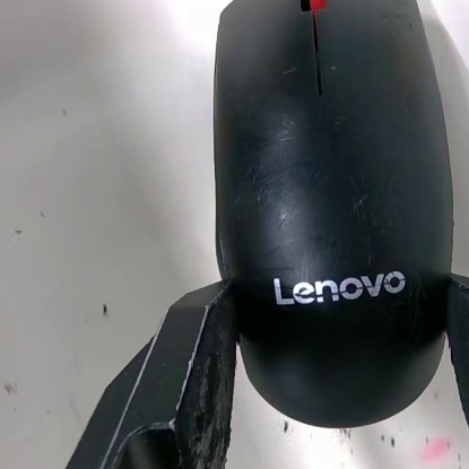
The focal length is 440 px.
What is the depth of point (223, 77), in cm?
10.5
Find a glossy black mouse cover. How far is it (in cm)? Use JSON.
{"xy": [336, 201], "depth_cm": 8.8}
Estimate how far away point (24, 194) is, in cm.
12.7
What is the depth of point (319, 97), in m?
0.093
